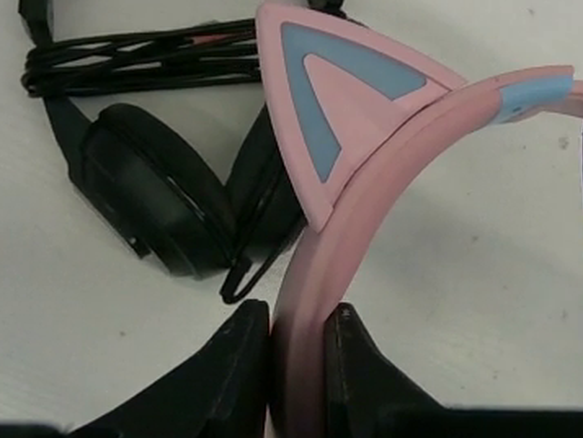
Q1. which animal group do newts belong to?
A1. Amphibians

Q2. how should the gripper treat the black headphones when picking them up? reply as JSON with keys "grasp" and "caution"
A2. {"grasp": "close gently on the frame or an ear cup", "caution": "don't pull on the cable or snag its loops"}

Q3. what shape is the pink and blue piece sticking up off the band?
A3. It's a triangle with slightly curved sides, like a cat ear.

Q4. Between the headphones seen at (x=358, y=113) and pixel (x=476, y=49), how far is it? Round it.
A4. The actual distance between pixel (x=476, y=49) and the headphones seen at (x=358, y=113) is close to 0.26 m.

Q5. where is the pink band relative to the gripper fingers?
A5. The pink band is between the two gripper fingers.

